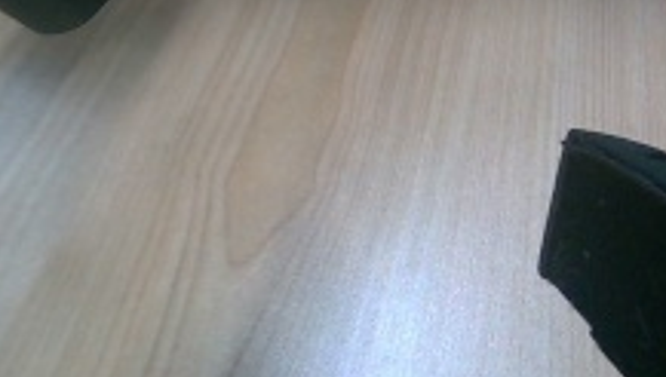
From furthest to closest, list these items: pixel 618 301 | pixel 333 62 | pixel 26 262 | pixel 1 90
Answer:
pixel 333 62
pixel 1 90
pixel 26 262
pixel 618 301

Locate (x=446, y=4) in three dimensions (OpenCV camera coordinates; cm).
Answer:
(3.9, -6.5, 24.0)

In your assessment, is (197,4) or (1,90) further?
(197,4)

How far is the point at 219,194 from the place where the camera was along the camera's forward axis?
172mm

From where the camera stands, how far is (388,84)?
0.21m

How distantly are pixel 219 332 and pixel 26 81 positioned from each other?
0.09 metres

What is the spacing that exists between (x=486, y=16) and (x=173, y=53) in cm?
11.4

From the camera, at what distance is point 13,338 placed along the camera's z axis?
137mm

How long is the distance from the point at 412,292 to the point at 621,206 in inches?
3.54

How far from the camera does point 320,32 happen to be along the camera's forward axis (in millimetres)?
215

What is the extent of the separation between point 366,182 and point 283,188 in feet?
0.08

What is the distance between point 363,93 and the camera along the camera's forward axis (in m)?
0.21

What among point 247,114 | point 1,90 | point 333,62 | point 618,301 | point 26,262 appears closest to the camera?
point 618,301

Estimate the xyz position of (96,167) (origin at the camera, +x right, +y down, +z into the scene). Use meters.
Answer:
(-0.061, -0.005, 0.165)

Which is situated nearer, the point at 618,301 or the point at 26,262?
the point at 618,301

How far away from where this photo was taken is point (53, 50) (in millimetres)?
178

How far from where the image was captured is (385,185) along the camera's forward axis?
19.1 cm

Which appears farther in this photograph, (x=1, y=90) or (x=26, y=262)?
(x=1, y=90)

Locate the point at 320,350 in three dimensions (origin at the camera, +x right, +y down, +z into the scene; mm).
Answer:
(-4, 37, 159)

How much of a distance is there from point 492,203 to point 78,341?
11.9 centimetres

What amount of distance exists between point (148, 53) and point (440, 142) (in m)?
0.09

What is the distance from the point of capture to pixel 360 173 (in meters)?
0.19

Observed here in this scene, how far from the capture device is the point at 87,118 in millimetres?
171
